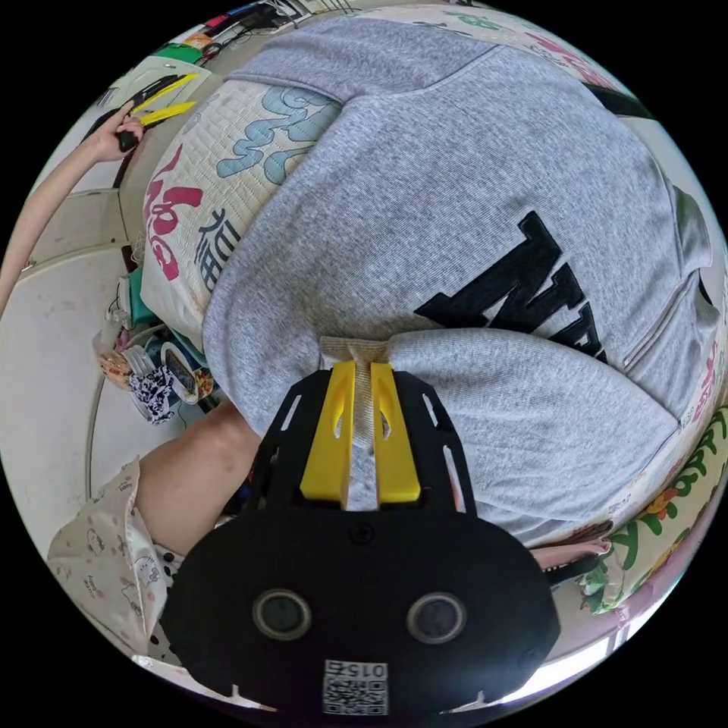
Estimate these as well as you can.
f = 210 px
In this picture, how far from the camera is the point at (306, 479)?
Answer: 6.2 centimeters
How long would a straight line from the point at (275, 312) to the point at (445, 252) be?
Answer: 18.3 centimeters
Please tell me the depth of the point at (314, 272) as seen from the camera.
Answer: 19.4 centimeters
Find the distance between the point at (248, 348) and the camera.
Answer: 24.2 centimeters
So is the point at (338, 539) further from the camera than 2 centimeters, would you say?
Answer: Yep
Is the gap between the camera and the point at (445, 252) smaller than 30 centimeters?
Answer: Yep
